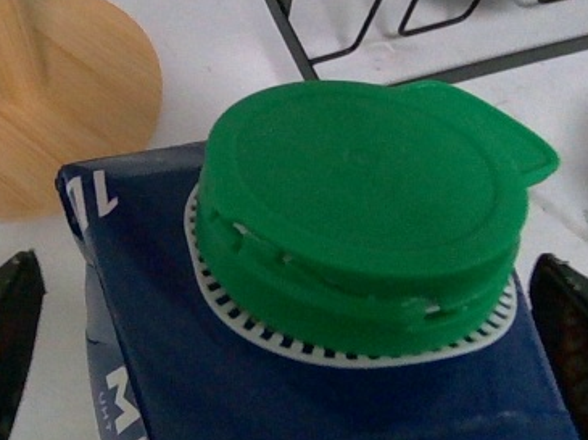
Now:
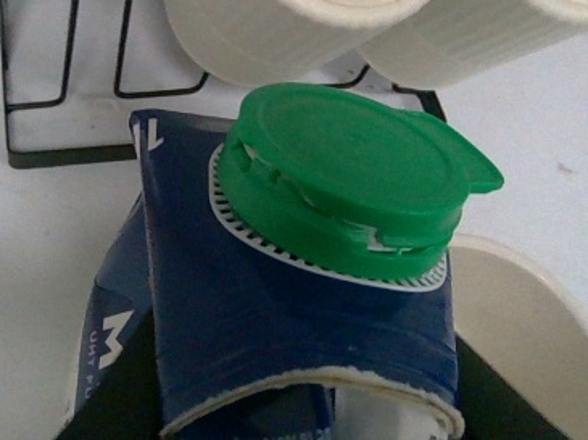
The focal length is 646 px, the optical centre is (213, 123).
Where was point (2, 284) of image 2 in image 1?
hidden
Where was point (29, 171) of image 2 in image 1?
hidden
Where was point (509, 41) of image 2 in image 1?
out of view
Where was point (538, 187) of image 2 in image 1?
out of view
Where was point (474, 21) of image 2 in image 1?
out of view
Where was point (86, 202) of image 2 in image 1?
hidden
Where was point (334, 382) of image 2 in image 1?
moved
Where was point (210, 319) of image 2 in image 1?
on the gripper
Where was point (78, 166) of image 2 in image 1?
hidden
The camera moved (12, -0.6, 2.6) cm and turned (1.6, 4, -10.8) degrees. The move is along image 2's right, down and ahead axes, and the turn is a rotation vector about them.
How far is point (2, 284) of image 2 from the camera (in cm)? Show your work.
Match in image 1: hidden, so can't triangulate
Depth ≈ 25.5 cm
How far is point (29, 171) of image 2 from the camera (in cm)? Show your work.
Match in image 1: hidden, so can't triangulate
Depth ≈ 28.3 cm
